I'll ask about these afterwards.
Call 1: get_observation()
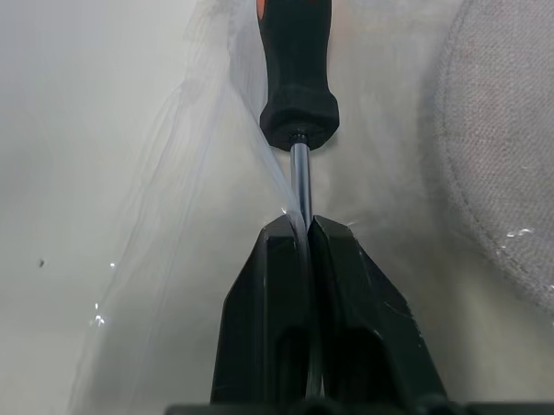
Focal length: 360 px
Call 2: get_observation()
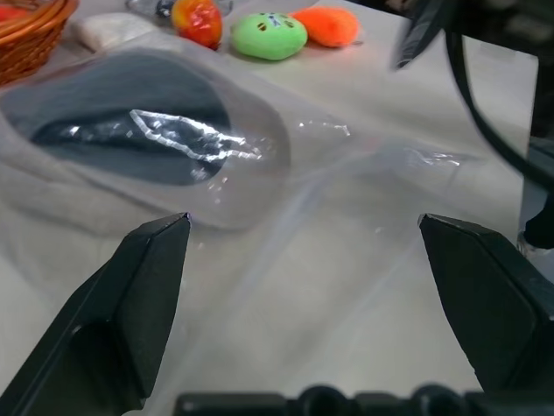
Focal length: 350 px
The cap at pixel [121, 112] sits 9.1 inches from the camera.
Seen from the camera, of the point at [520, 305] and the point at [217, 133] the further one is the point at [217, 133].
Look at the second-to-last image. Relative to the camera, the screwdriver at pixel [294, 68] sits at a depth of 4.2 inches.
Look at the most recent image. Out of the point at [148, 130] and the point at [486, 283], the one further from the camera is the point at [148, 130].
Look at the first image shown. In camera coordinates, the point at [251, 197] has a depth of 4.3 inches.
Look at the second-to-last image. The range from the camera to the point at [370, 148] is 4.5 inches.
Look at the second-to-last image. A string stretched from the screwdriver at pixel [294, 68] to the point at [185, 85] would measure 1.6 inches.
